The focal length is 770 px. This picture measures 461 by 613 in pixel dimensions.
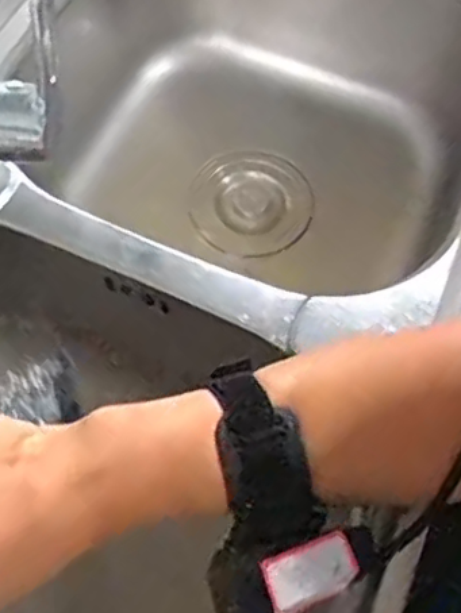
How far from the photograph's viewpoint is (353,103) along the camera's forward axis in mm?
669

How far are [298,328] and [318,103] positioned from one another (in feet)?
1.04

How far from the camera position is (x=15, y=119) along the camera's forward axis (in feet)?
1.37

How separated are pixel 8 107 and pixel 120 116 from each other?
318 millimetres

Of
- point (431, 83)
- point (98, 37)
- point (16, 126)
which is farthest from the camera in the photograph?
point (98, 37)

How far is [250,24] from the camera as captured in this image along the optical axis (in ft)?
2.16

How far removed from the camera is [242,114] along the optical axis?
28.28 inches

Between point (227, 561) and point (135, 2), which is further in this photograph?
point (135, 2)

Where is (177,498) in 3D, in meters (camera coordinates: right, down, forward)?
(-0.023, 0.079, 0.342)

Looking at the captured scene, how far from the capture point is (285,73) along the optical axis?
679 mm

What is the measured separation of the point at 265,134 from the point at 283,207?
10.5cm

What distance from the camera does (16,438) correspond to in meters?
0.36

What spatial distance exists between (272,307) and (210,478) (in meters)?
0.13

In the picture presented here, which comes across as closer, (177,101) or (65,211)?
(65,211)

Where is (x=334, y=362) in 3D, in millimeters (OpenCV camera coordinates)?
(49, 25, 373)

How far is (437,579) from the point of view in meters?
0.53

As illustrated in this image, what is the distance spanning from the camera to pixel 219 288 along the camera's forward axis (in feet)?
1.50

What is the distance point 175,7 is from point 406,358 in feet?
1.43

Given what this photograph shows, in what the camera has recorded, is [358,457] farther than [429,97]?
No

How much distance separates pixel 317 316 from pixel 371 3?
0.993ft

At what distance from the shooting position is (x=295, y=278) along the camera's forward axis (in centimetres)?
78.3

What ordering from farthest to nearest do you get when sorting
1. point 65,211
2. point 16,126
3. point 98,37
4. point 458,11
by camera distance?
point 98,37 > point 458,11 > point 65,211 > point 16,126

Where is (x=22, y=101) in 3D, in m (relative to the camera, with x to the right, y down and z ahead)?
(-0.118, -0.115, 0.416)
